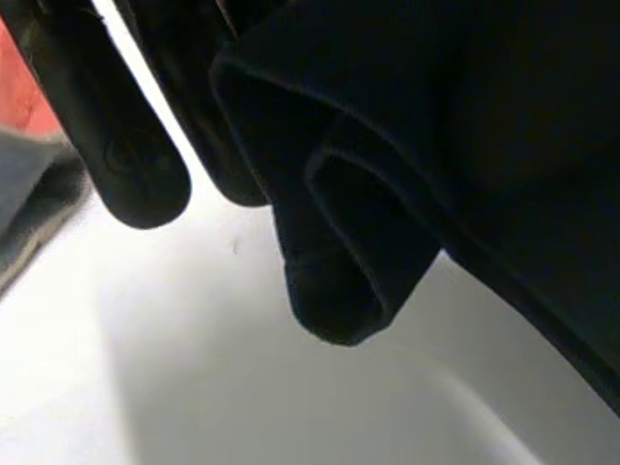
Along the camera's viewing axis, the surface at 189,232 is 0.241 m out.
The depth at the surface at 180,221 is 0.249 m.
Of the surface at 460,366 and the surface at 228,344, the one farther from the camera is the surface at 228,344.
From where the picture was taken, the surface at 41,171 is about 0.251 m away.
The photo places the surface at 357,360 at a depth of 0.173 m.
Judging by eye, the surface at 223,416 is 0.175 m from the camera.
